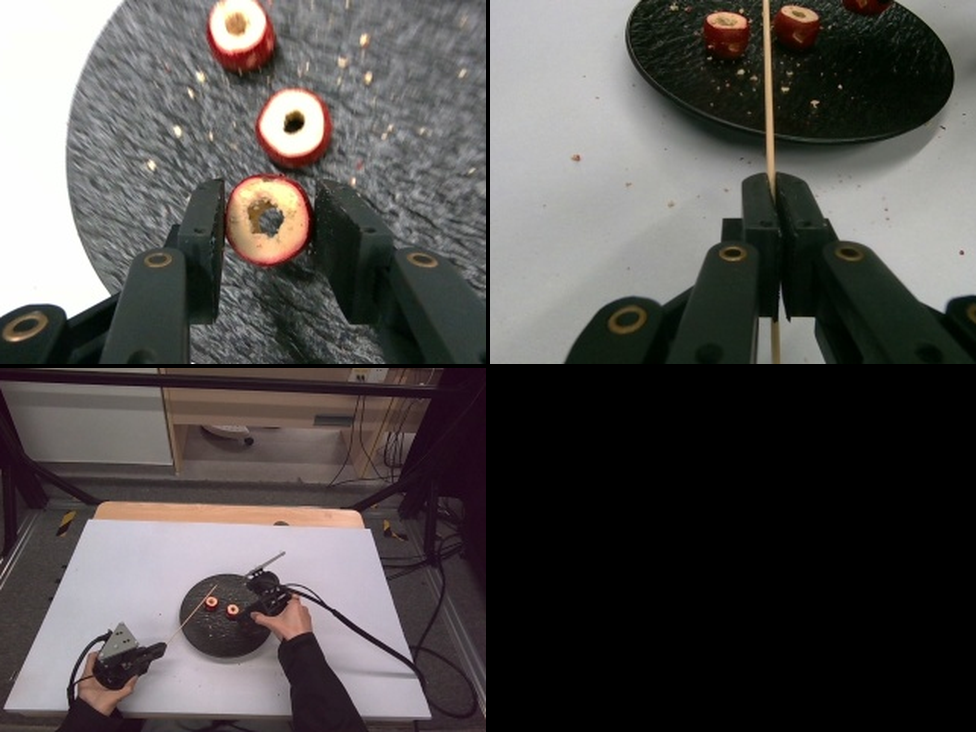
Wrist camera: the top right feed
What distance is point (495, 81) from the camera at?
~19.9 centimetres.
If I'm looking through this camera, how far away is point (629, 137)?
~17.8 centimetres.
In terms of distance from the camera, does point (835, 228) exceed point (893, 158)?
Nope.
Could you estimate how far point (804, 26) is from the camera?
~21.2 centimetres.
Could you check if point (960, 117) is closer to the camera than 10 centimetres?
Nope.
depth from camera for point (589, 89)
~20.0 centimetres.
